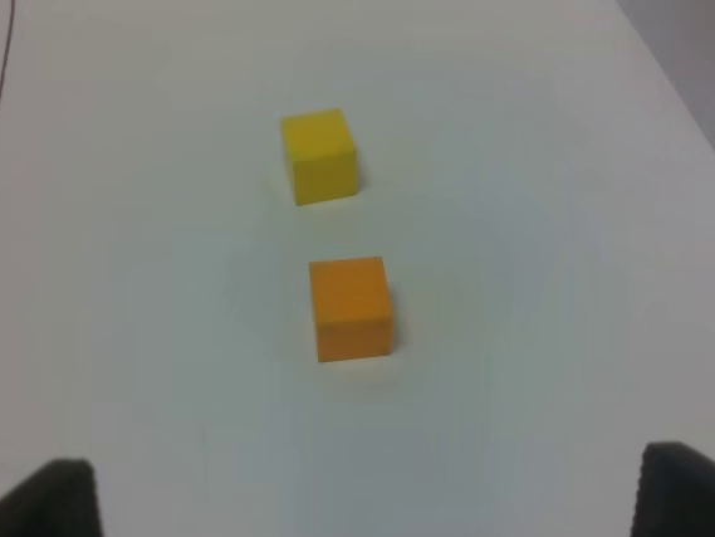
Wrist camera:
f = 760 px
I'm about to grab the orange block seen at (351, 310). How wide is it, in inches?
about 1.6 inches

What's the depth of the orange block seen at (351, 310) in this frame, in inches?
about 15.4 inches

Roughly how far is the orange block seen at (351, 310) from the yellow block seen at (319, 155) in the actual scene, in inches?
about 4.6 inches

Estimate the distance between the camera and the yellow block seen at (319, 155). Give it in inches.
about 18.1 inches

